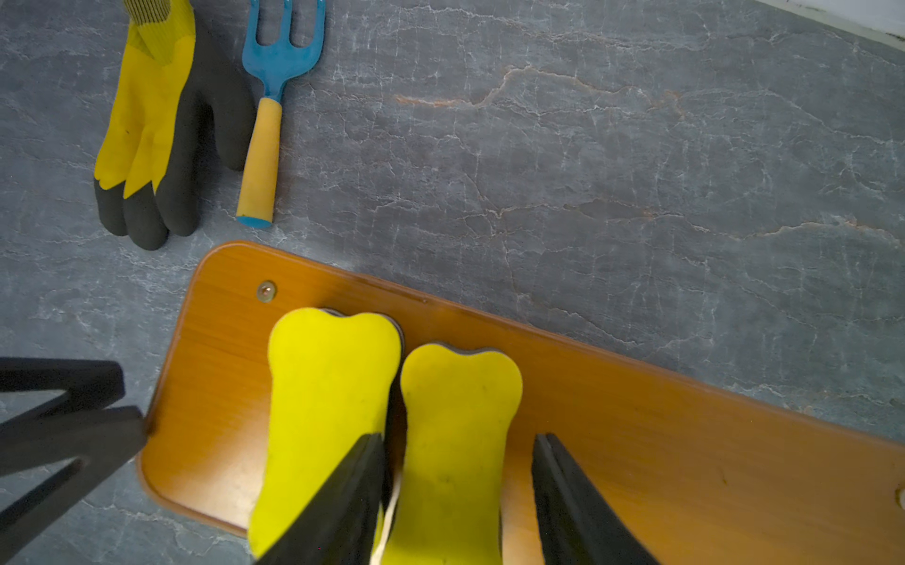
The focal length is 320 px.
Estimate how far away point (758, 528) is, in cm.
10.8
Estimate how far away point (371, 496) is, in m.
0.087
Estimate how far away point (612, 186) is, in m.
0.267
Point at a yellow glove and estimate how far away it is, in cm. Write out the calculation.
Position in the image: (177, 75)
Opposite edges: (111, 115), (249, 139)
Size in pixels = √((249 - 111)² + (139 - 115)²) = 140 px
Physical size ≈ 12.2 cm
Depth = focal length × physical size / size in pixels = 320 × 12.2 / 140 = 27.9 cm
